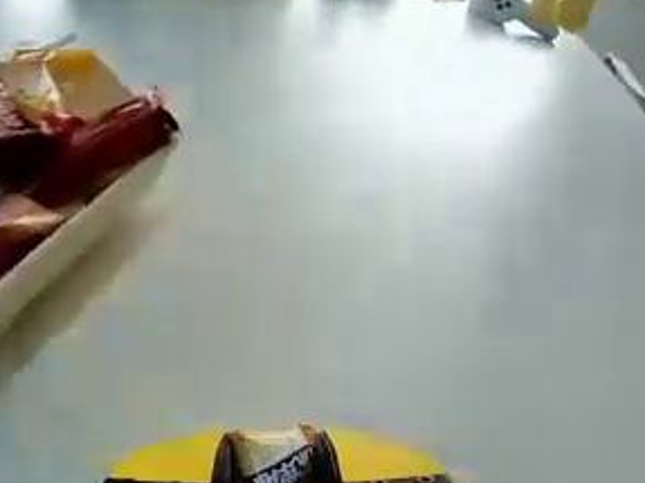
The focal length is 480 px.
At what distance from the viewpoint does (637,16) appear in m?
1.589

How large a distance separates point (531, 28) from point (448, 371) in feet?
2.286

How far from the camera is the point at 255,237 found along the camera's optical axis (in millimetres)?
191

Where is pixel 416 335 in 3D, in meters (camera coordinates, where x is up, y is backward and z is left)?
(-0.034, -0.165, -0.034)

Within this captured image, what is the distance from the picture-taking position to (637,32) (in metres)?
1.620

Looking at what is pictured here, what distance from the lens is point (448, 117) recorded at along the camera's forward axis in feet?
1.042

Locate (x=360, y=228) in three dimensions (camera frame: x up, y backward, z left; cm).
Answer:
(0.6, -20.7, -1.7)

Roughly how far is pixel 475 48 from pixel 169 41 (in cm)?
34.2

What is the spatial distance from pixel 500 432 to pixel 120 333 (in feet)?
0.423

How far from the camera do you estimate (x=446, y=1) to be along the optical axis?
2.388 feet

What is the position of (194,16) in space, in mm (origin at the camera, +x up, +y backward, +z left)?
(225, -423, 125)

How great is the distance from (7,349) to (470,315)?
16.8 centimetres

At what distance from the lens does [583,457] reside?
0.437ft

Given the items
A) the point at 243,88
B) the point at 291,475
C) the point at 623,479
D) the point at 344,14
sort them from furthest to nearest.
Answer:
1. the point at 344,14
2. the point at 243,88
3. the point at 623,479
4. the point at 291,475

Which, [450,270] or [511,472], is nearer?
[511,472]

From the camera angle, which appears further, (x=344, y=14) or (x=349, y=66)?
(x=344, y=14)

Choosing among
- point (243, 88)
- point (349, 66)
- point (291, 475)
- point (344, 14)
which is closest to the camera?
point (291, 475)

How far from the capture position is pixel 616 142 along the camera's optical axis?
36.0 cm

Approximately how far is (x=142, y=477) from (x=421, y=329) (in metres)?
0.113

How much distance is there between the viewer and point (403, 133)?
0.932 feet

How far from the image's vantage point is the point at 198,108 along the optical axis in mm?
268

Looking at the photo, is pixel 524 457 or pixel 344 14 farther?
pixel 344 14

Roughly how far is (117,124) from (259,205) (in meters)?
0.071
